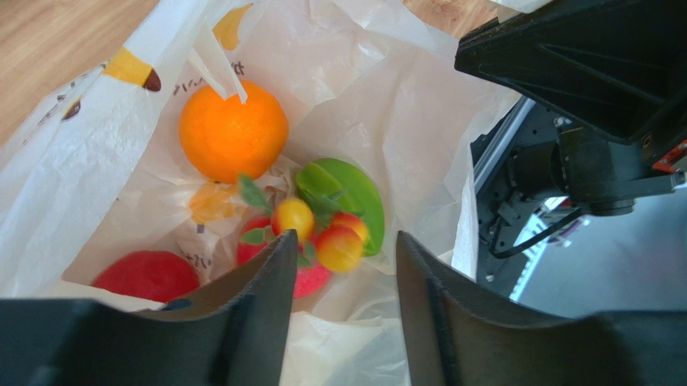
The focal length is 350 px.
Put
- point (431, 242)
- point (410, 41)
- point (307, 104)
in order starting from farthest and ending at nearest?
1. point (307, 104)
2. point (431, 242)
3. point (410, 41)

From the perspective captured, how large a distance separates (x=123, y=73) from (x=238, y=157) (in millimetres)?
135

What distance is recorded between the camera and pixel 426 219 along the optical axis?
23.1cm

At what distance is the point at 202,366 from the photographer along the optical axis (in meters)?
0.06

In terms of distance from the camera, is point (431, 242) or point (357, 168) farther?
point (357, 168)

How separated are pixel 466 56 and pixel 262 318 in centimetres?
13.9

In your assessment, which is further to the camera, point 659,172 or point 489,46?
point 659,172

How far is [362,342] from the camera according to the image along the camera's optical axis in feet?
0.83

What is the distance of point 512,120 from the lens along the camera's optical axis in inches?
16.29

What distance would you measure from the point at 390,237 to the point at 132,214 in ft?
0.65

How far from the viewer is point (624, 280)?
1.552 feet

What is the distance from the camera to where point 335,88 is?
0.769ft

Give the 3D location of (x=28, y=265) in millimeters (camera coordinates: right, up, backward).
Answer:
(-91, -19, -97)

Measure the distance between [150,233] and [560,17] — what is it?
0.28m

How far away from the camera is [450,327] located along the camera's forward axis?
69mm

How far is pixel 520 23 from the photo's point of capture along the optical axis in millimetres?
137

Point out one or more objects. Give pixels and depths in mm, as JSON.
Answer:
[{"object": "red apple", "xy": [146, 276], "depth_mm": 229}]

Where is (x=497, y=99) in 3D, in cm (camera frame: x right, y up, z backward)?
(9.0, 5.8, -20.9)
